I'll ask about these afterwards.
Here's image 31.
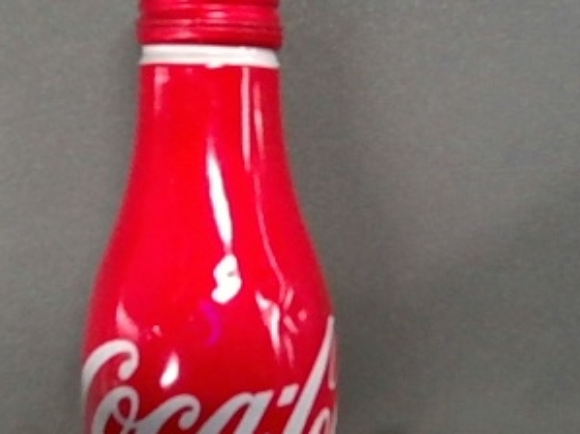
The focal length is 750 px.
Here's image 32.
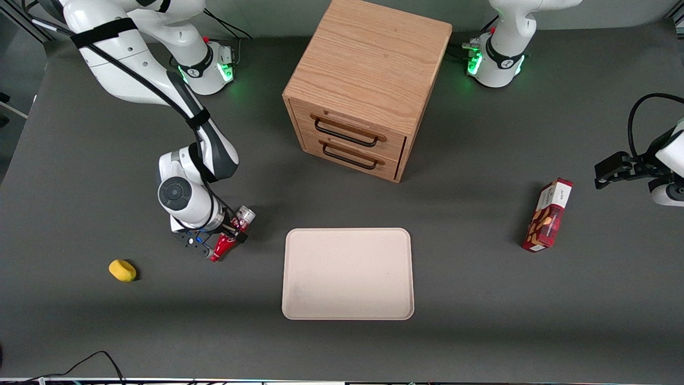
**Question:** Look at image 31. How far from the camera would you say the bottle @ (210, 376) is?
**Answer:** Roughly 12.8 centimeters

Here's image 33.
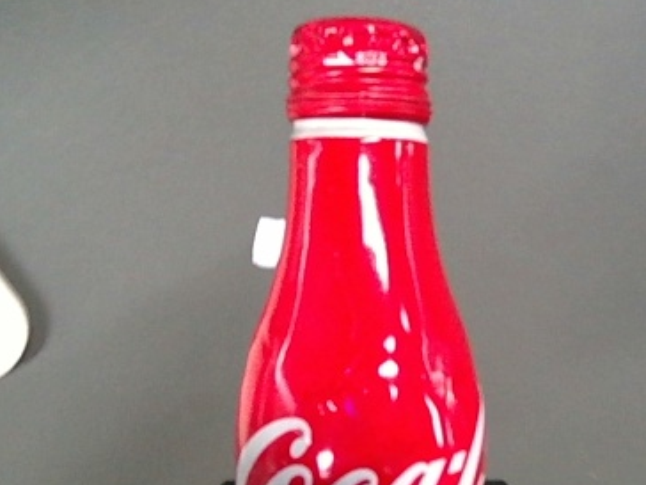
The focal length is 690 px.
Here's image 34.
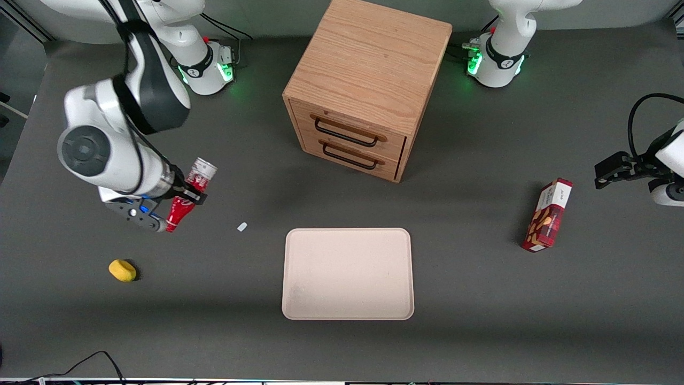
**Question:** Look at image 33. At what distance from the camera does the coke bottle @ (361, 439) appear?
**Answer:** Roughly 11.4 centimeters

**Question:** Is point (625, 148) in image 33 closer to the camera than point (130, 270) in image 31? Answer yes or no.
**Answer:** No

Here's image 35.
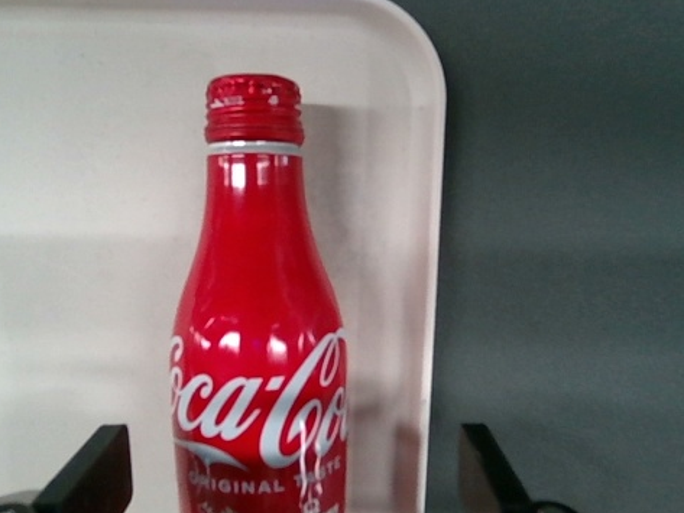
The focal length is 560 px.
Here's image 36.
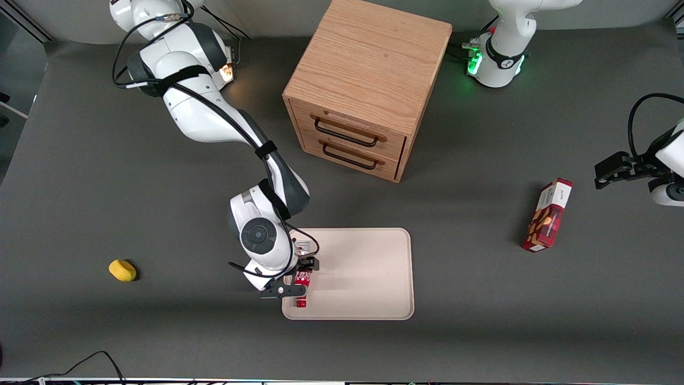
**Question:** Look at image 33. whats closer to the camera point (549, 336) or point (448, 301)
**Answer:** Point (448, 301)

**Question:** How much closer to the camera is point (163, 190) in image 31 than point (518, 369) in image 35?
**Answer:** 6.3 centimeters

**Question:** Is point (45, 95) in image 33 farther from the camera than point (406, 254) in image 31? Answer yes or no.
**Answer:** Yes

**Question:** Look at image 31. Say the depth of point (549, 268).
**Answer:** Roughly 18.4 centimeters

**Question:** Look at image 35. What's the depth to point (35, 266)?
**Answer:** Roughly 18.9 centimeters

